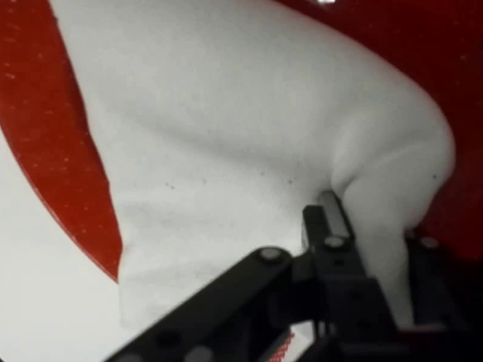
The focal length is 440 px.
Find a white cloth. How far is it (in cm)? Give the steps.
Position in the image: (251, 113)
Opposite edges: (94, 142), (451, 136)
Size in the image = sqrt((451 - 94)**2 + (142 - 136)**2) = 357 px
Physical size ~ 14.0 cm
Depth = focal length * physical size / size in the image = 440 * 14.0 / 357 = 17.3 cm
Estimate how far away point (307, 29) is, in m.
0.16
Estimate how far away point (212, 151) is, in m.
0.17
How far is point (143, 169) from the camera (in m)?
0.18
